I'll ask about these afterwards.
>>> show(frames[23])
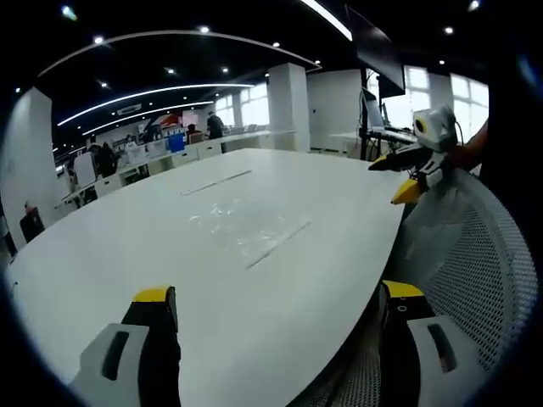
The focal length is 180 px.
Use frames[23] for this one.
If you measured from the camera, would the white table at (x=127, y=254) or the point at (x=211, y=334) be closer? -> the point at (x=211, y=334)
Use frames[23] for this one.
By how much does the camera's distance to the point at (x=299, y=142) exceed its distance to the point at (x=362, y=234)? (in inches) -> about 158.6 inches
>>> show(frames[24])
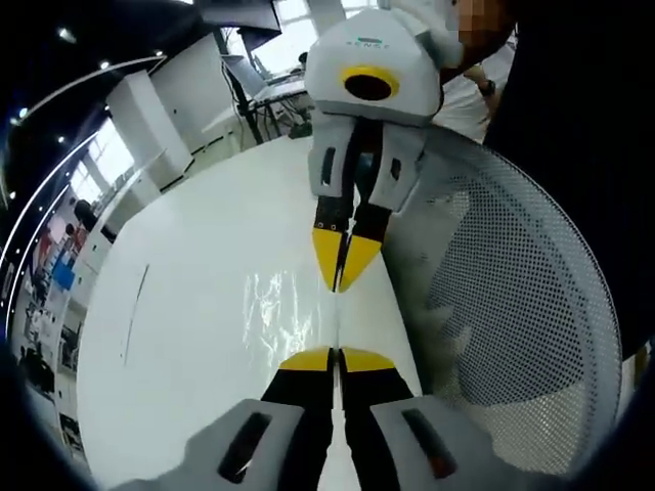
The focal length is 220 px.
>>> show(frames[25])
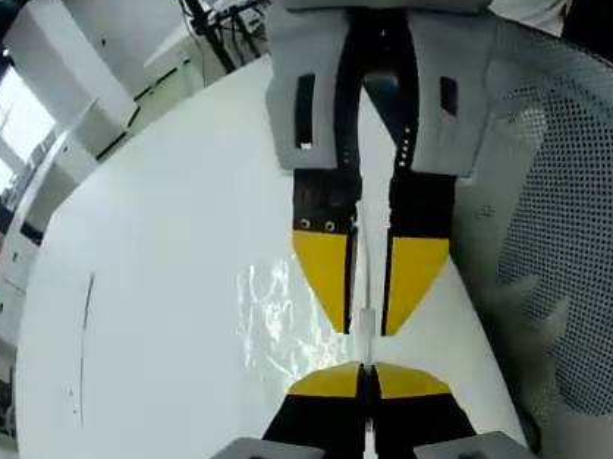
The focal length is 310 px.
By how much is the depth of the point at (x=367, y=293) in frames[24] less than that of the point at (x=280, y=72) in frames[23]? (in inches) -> 136.5 inches
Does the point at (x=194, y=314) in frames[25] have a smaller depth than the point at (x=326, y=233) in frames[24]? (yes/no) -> no
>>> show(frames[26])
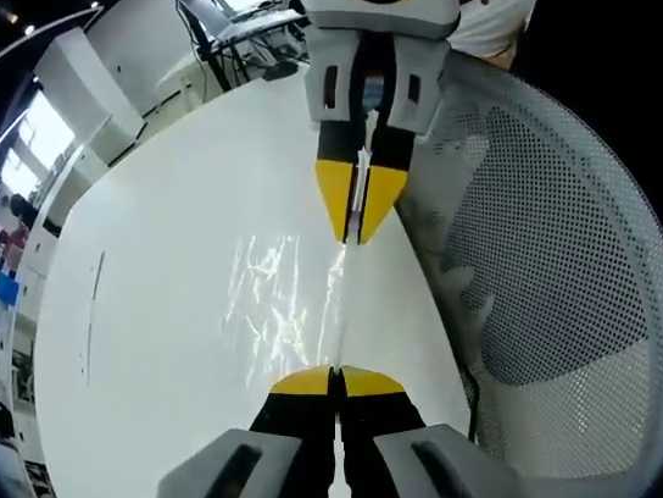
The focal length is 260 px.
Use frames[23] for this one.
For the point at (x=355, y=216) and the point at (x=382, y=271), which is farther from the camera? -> the point at (x=355, y=216)
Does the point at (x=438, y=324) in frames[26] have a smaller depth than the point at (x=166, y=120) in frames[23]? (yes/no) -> yes
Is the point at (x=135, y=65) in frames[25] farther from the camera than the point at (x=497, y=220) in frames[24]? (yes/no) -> yes
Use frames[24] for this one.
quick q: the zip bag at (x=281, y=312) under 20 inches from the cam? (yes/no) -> yes
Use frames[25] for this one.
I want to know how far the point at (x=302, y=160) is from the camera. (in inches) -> about 4.4 inches
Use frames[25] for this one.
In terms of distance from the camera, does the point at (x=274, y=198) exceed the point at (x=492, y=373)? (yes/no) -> yes
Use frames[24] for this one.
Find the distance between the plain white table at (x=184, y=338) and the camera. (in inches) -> about 10.9 inches
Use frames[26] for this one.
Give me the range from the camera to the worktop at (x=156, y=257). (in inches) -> about 13.9 inches
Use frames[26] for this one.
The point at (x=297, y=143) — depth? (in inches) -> about 15.3 inches
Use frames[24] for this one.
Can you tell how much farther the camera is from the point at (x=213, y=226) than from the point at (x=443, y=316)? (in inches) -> about 9.1 inches
